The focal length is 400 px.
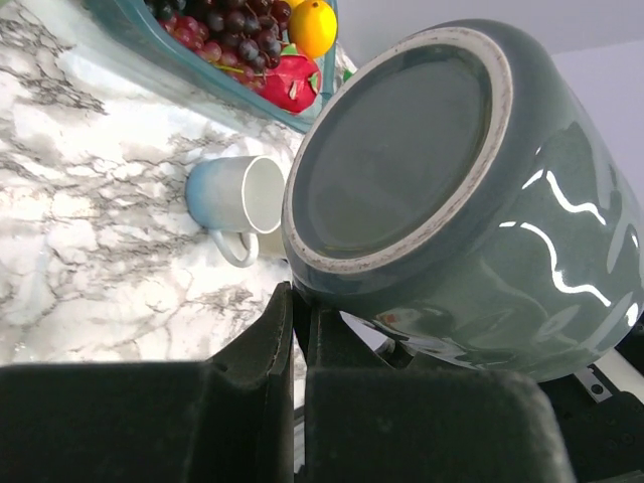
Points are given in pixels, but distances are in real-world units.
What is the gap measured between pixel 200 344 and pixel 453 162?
1.510 ft

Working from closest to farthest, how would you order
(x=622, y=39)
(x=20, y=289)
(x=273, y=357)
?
1. (x=273, y=357)
2. (x=20, y=289)
3. (x=622, y=39)

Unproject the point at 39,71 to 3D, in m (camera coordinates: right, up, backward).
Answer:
(-0.228, 0.140, -0.312)

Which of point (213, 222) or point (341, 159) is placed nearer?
point (341, 159)

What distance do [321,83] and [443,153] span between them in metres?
0.54

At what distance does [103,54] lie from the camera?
356 mm

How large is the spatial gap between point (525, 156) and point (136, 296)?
40.6cm

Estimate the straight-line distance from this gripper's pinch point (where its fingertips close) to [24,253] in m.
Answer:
0.28

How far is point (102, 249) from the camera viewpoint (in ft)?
1.21

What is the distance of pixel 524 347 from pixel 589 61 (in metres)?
0.83

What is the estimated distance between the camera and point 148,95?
15.83 inches

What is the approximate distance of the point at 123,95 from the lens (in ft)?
1.24

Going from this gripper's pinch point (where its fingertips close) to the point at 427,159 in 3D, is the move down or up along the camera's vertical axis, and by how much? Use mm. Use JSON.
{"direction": "up", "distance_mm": 41}

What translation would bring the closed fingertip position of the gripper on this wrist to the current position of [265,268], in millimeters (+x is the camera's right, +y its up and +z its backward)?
(-85, -15, -456)

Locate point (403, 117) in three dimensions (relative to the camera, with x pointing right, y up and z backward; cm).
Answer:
(2.2, 3.7, -11.1)

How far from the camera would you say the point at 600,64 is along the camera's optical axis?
0.72 m

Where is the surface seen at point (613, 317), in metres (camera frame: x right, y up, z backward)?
(0.089, -0.022, -0.120)

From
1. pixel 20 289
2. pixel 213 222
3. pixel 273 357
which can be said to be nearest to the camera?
pixel 273 357

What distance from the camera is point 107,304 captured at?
0.38 meters

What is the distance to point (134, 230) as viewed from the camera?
0.40 meters

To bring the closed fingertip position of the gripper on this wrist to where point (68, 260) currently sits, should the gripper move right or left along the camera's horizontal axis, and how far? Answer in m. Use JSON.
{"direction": "left", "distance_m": 0.217}

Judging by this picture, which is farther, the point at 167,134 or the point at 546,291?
the point at 167,134

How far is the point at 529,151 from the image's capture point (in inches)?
3.29

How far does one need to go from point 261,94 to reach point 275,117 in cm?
4.8

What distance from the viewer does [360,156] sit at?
11.8cm

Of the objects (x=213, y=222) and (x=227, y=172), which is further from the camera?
(x=213, y=222)

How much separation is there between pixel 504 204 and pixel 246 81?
0.41m
